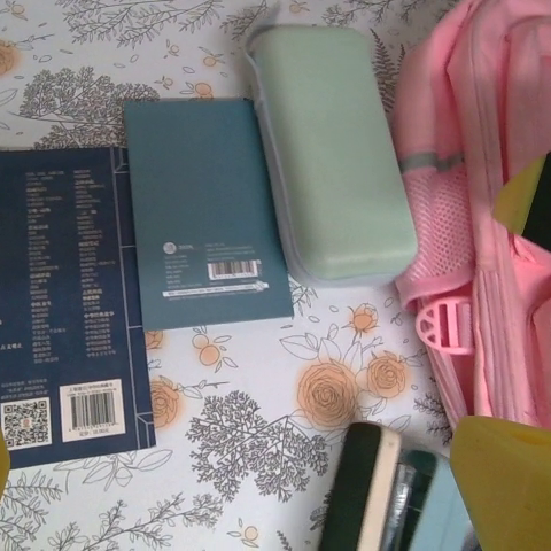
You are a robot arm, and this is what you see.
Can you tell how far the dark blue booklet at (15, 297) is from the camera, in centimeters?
around 25.2 cm

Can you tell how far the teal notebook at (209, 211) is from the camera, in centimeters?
around 28.0 cm

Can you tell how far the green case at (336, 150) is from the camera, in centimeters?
around 26.3 cm

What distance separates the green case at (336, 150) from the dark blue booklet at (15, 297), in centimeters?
around 20.4 cm

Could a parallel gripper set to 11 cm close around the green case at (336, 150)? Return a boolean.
true

